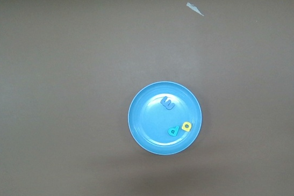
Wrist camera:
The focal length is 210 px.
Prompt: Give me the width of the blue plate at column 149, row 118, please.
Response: Approximately 19.9 centimetres.

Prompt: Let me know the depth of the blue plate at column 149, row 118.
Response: That's 57.5 centimetres.

